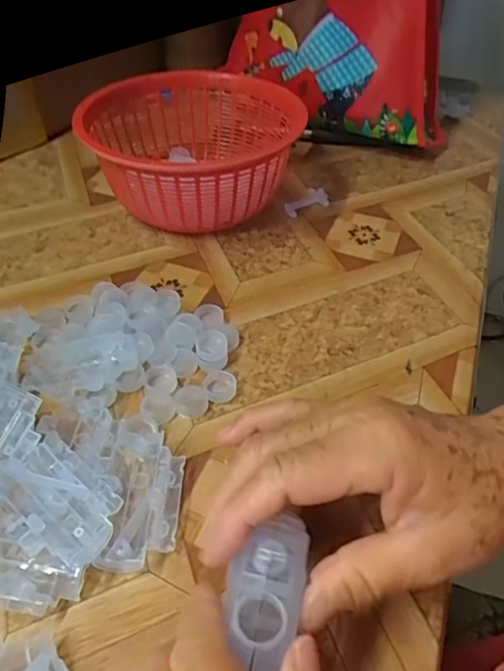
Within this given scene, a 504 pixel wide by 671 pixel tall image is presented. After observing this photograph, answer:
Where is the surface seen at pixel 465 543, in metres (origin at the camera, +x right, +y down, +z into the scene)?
(0.081, 0.079, 0.204)

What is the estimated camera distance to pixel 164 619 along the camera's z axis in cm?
24.1

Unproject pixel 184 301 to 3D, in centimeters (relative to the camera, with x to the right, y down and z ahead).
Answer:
(-5.1, -2.6, 40.9)

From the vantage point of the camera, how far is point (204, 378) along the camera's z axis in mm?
351

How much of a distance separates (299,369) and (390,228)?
211 mm

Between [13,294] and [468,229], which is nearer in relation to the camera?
[13,294]

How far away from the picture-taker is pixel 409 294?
417mm

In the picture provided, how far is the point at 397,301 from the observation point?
411 mm

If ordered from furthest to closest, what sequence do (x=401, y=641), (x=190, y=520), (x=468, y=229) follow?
(x=468, y=229), (x=190, y=520), (x=401, y=641)

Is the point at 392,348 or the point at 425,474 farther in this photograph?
the point at 392,348

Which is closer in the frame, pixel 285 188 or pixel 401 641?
pixel 401 641

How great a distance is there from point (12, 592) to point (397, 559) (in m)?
0.167

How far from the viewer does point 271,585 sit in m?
0.200

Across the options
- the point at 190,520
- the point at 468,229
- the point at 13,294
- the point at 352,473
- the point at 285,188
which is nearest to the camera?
the point at 352,473

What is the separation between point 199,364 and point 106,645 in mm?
167

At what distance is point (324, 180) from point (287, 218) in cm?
8.4

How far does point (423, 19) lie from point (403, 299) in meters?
0.387

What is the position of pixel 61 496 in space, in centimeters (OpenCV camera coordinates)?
(-9.4, 8.0, 26.8)

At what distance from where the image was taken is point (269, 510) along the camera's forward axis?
8.01 inches

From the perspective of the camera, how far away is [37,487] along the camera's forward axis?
272 mm

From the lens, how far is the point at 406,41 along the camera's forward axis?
0.591 meters

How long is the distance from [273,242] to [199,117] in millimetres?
184

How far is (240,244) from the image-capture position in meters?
0.465
